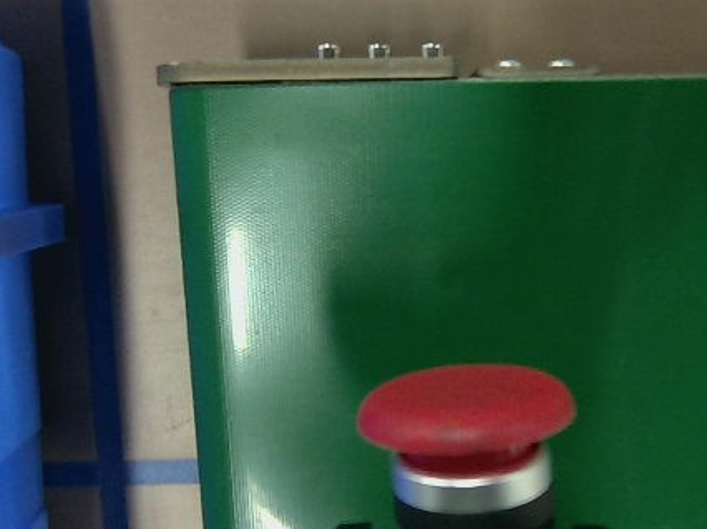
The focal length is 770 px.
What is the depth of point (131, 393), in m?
0.293
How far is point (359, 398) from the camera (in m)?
0.221
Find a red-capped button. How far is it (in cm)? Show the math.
Position in the image: (457, 410)
Opposite edges: (360, 411), (575, 411)
Size in the image = 575 - 360 = 215 px
True size ~ 4.3 cm
Distance from the camera = focal length * true size / size in the image = 770 * 4.3 / 215 = 15.4 cm
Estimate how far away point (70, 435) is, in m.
0.295
